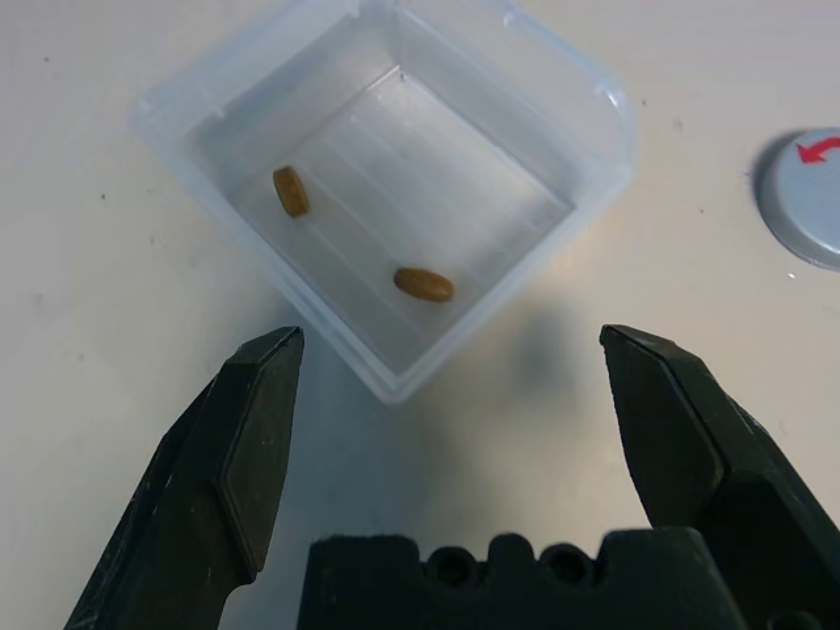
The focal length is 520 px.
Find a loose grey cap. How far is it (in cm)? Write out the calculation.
Position in the image: (806, 197)
Edge pixels: (796, 133), (796, 255)
Span in pixels = 255 - 133 = 122 px
True span ~ 4.3 cm
Depth = focal length * true span / span in pixels = 520 * 4.3 / 122 = 18.3 cm
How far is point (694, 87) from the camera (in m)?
0.205
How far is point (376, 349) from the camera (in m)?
0.172
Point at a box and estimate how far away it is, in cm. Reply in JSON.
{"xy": [393, 197], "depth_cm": 19.3}
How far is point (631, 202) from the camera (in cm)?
18.8
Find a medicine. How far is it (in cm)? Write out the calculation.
Position in the image: (423, 284)
Edge pixels: (394, 279), (453, 290)
Span in pixels = sqrt((453 - 394)**2 + (290 - 279)**2) = 60 px
True span ~ 2.0 cm
Depth = focal length * true span / span in pixels = 520 * 2.0 / 60 = 17.3 cm
